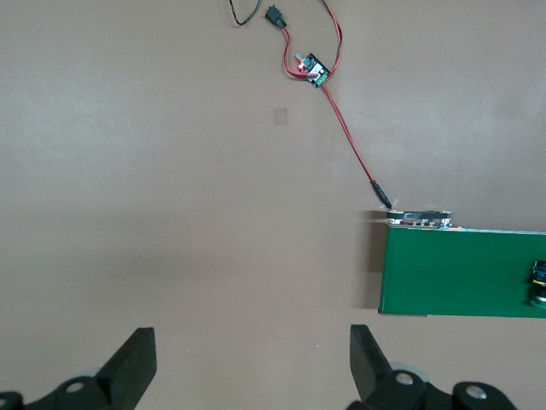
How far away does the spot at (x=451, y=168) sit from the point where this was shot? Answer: 598 mm
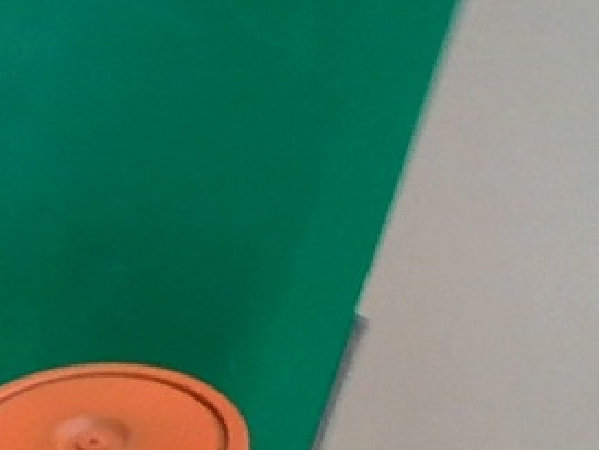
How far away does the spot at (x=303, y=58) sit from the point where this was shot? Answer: 233 mm
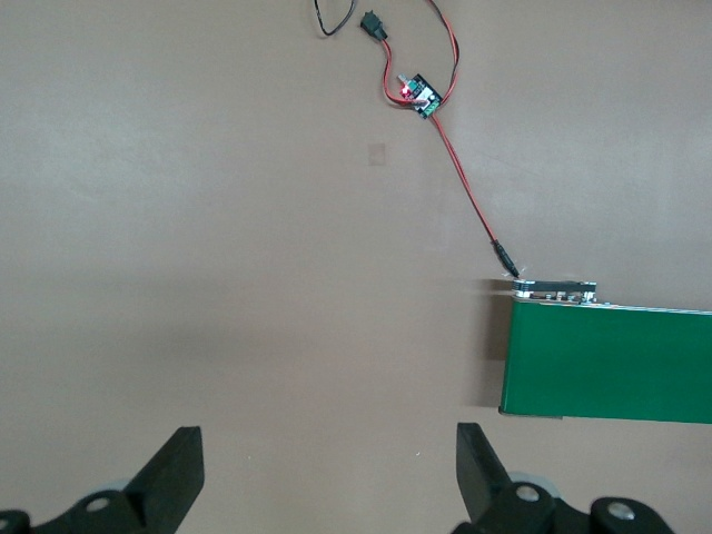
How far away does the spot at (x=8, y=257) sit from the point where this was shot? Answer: 589 mm
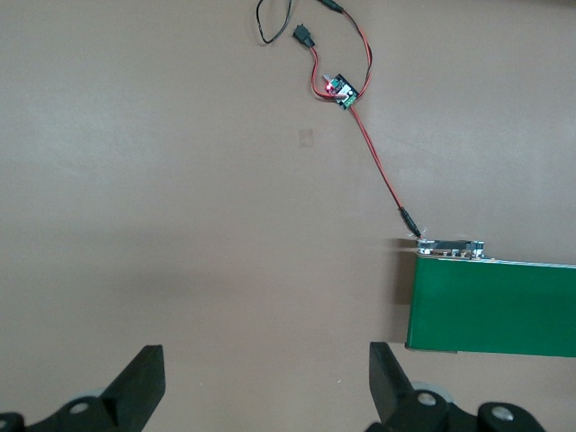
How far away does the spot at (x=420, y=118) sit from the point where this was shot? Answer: 585 mm
